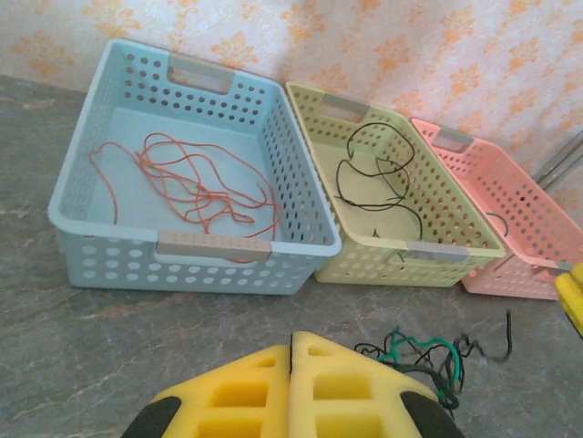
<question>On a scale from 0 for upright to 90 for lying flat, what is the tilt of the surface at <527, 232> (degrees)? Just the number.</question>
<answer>4</answer>
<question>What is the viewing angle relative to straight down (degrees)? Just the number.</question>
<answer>50</answer>
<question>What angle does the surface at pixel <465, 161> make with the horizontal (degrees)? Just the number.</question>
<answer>86</answer>
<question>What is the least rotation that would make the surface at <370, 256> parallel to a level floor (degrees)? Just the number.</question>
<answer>80</answer>
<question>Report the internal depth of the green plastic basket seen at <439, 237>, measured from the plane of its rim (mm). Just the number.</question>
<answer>80</answer>
